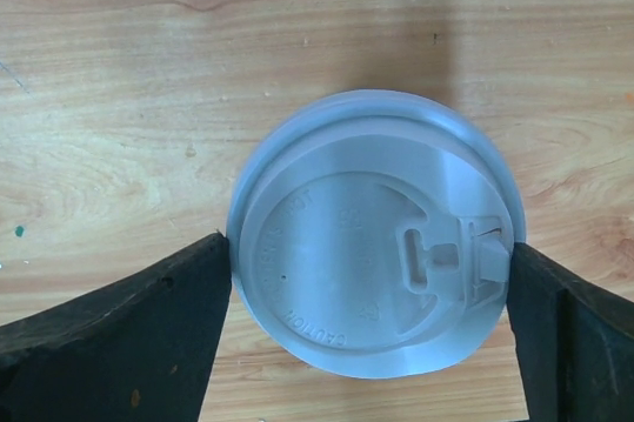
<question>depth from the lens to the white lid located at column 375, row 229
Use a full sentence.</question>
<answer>The camera is separated from the white lid located at column 375, row 229 by 134 millimetres.</answer>
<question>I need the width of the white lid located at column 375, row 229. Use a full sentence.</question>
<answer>The true width of the white lid located at column 375, row 229 is 79 millimetres.</answer>
